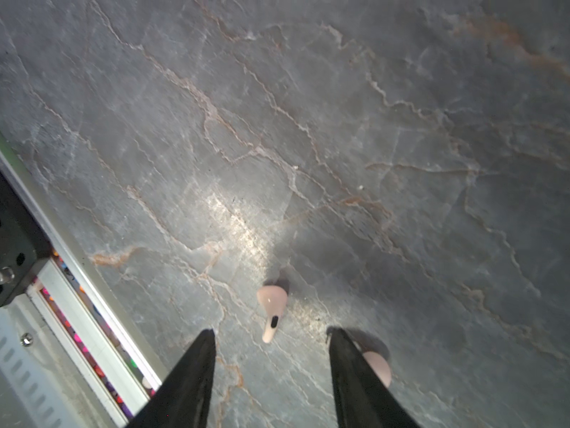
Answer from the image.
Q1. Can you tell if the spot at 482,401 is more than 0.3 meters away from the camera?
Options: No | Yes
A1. No

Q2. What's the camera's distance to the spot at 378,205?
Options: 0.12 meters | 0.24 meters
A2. 0.12 meters

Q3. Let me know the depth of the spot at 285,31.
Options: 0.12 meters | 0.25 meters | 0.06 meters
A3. 0.12 meters

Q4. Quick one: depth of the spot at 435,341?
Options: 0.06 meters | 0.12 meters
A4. 0.12 meters

